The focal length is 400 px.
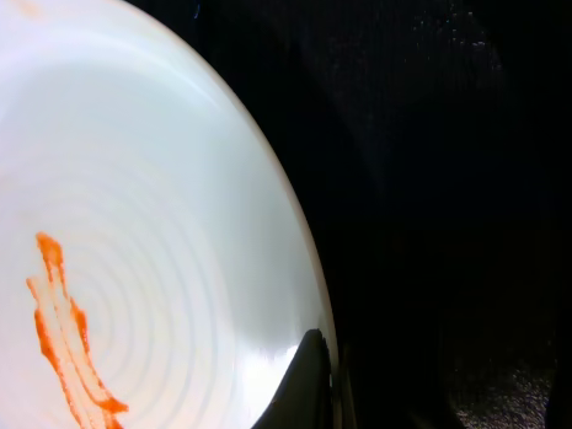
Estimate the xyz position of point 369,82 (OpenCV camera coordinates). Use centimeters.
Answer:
(1.9, -3.0, 9.0)

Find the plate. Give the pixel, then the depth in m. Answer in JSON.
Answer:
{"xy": [131, 215], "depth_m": 0.122}

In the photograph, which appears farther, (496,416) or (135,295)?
(135,295)

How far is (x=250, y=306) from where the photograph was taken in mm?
109

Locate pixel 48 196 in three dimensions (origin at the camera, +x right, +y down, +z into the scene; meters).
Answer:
(-0.075, -0.006, 0.134)

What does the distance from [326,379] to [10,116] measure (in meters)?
0.131

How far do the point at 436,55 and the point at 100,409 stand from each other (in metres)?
0.144

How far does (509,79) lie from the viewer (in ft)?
0.261

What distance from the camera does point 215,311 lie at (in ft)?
0.374

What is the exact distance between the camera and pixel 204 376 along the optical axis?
4.66 inches

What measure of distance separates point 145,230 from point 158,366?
4.2cm

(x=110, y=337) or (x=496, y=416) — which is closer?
(x=496, y=416)

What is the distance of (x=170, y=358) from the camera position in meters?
0.123

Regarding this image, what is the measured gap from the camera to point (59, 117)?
0.422 ft

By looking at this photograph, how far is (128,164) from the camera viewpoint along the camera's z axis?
120 millimetres

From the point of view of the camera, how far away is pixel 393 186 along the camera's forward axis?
0.300ft

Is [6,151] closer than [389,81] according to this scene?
No
